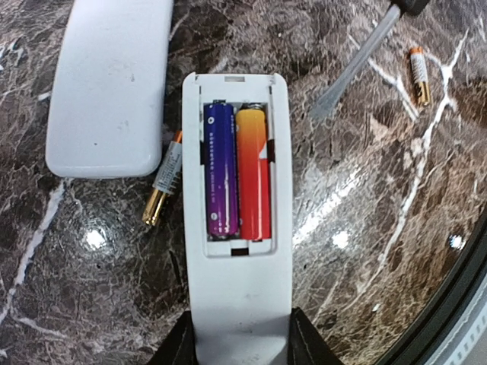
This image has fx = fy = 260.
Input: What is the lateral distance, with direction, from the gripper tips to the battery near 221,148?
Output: Taken left-right from the claw, the battery near 221,148 is located 8 mm to the left.
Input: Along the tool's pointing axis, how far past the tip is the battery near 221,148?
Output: Measured along the approach axis, the fingertips are short of the battery near 221,148 by 17 mm.
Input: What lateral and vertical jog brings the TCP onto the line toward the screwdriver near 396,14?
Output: You point straight at the screwdriver near 396,14 after moving 43 mm to the right and 109 mm up.
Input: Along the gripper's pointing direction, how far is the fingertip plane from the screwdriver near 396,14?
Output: The axial distance from the jaws to the screwdriver near 396,14 is 6 mm.
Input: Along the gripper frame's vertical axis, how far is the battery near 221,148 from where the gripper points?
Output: In the gripper's frame, the battery near 221,148's up/down displacement from the approach line is 64 mm up.
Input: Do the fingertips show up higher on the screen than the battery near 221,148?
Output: No.
